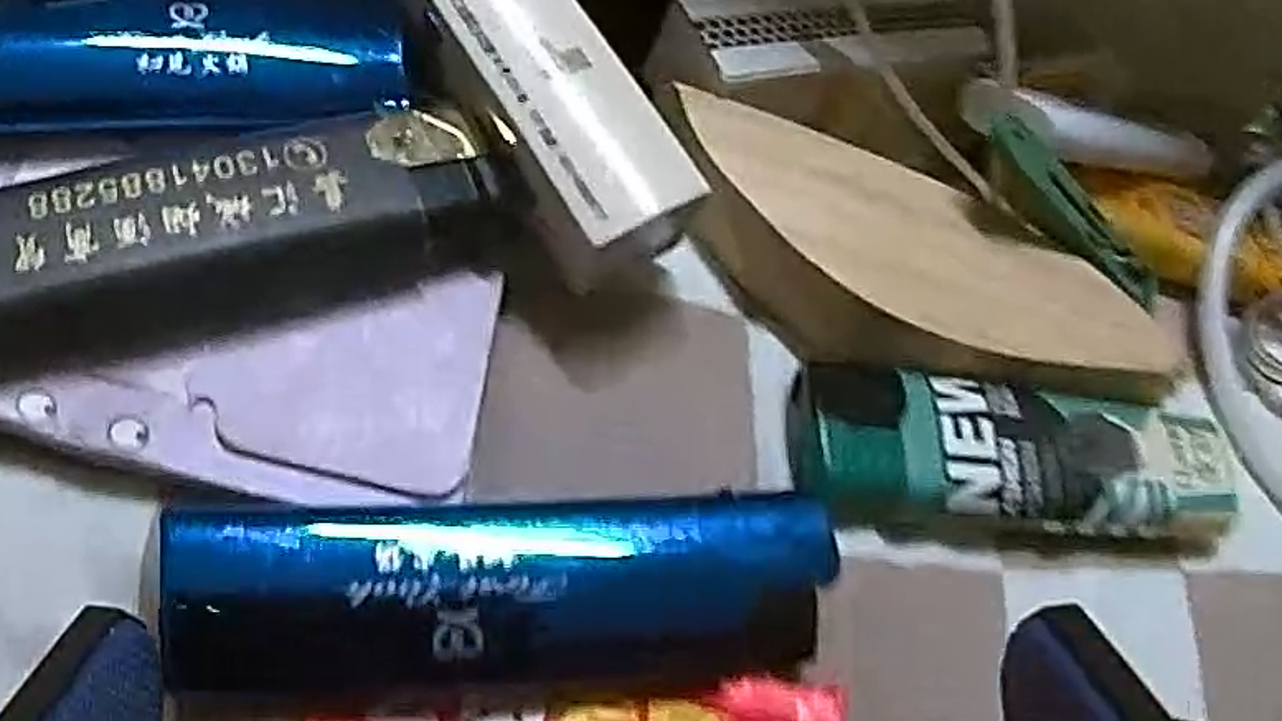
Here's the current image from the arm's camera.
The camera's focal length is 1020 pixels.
With a gradient filter shading the upper part of the frame, which of the blue lighter at pixel [494, 584] or the black lighter at pixel [205, 238] receives heavier shading?
A: the blue lighter
B: the black lighter
B: the black lighter

If the gripper ignored the item closer to the image's bottom edge, which of the green tube or the black lighter at pixel [205, 238] would it pick?
A: the black lighter
B: the green tube
A: the black lighter

To bring the black lighter at pixel [205, 238] horizontally closer to the blue lighter at pixel [494, 584], is moving it leftward in the image the wrong way?
A: yes
B: no
A: yes

Suppose someone pokes the green tube so it slides left in the picture; does it go away from the centre or toward the centre of the frame?
A: away from the centre
B: toward the centre
B: toward the centre

If the blue lighter at pixel [494, 584] and the green tube are sorted by x with reverse=True, which ends up last, the green tube or the blue lighter at pixel [494, 584]?
A: the blue lighter
B: the green tube
A: the blue lighter

